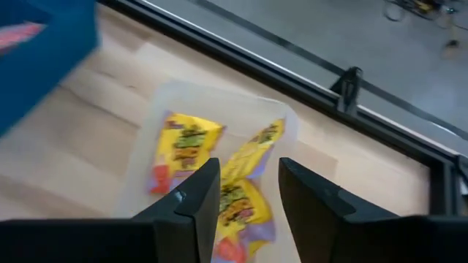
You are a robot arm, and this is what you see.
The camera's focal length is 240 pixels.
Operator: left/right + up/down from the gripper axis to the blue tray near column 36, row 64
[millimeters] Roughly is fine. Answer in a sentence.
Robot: The sideways and vertical offset from the gripper's axis to the blue tray near column 36, row 64 is 192 mm left and 36 mm up.
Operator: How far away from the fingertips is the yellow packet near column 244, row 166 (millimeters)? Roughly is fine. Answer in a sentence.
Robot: The distance from the fingertips to the yellow packet near column 244, row 166 is 93 mm.
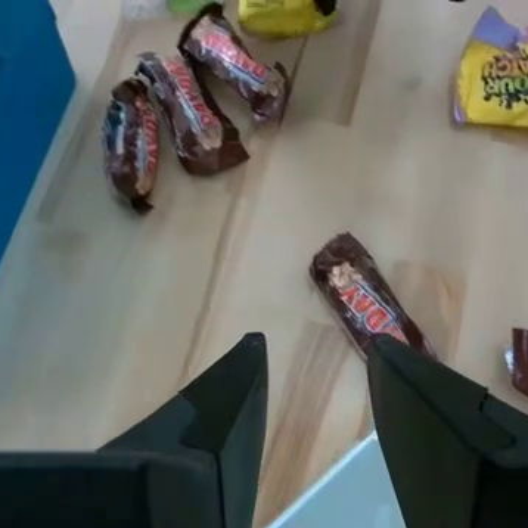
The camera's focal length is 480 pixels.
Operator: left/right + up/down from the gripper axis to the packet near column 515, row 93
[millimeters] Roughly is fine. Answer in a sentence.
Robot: The sideways and vertical offset from the gripper's axis to the packet near column 515, row 93 is 137 mm right and 58 mm up.
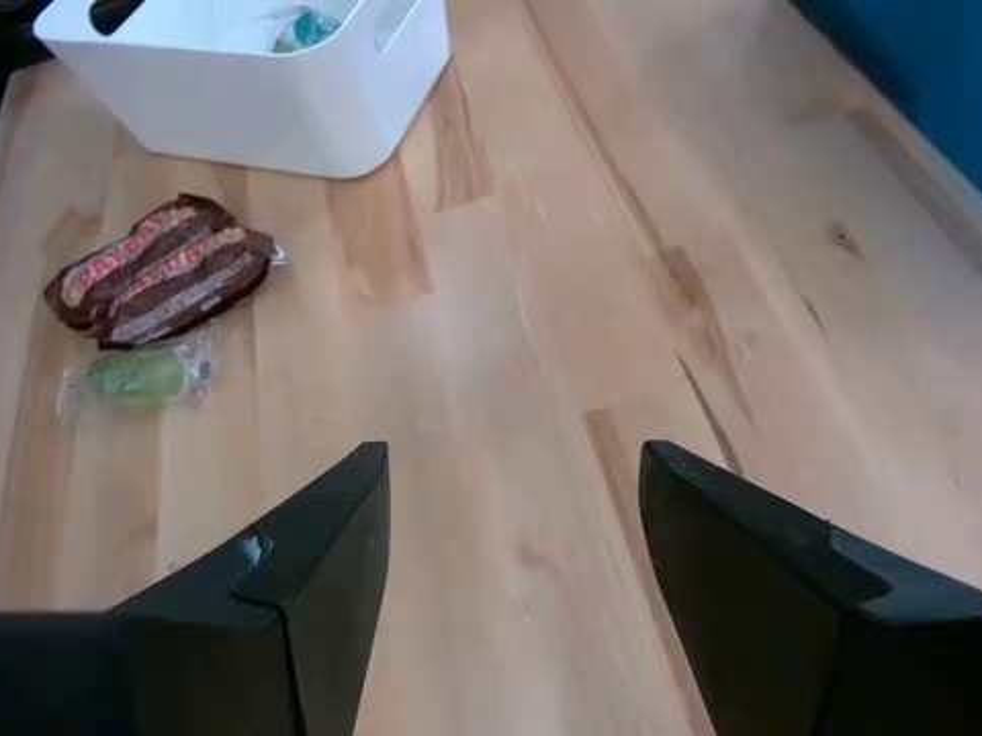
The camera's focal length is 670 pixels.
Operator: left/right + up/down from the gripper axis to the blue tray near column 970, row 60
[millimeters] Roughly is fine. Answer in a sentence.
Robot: The sideways and vertical offset from the gripper's axis to the blue tray near column 970, row 60 is 179 mm right and 75 mm up.
